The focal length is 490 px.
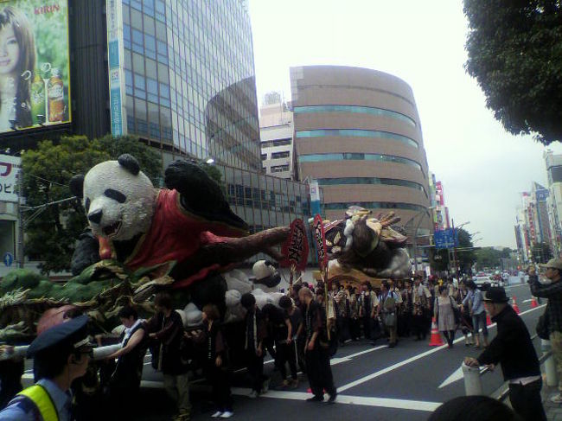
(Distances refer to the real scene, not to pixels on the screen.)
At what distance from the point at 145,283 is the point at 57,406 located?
485 centimetres

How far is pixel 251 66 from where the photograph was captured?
57.0 metres

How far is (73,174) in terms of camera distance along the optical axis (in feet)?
63.0

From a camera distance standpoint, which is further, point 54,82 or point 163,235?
point 54,82

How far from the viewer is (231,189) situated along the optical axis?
117ft

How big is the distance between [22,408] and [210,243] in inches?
239

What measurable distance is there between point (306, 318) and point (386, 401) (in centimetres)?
162

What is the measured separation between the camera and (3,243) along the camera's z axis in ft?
84.8

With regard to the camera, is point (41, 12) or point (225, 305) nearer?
point (225, 305)

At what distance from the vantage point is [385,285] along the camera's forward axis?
13602 millimetres

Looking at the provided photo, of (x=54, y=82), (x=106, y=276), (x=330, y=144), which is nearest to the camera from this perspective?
(x=106, y=276)

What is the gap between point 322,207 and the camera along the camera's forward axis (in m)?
51.9

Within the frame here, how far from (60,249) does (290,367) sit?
1447cm

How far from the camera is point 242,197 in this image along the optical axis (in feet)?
119

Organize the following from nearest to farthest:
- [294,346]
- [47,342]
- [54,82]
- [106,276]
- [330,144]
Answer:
[47,342], [106,276], [294,346], [54,82], [330,144]

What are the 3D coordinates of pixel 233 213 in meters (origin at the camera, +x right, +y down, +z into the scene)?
(-0.79, 0.06, 8.15)

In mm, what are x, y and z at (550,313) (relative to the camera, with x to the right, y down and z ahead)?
(3414, 1304, 6262)

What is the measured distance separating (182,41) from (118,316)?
112 ft

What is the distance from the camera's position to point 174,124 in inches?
1336

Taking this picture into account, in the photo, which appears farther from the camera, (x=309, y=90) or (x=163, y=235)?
(x=309, y=90)

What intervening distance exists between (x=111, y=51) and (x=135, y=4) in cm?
413

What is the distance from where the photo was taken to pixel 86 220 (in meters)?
18.9

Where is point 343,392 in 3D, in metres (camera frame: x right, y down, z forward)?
(0.97, 2.80, 7.62)
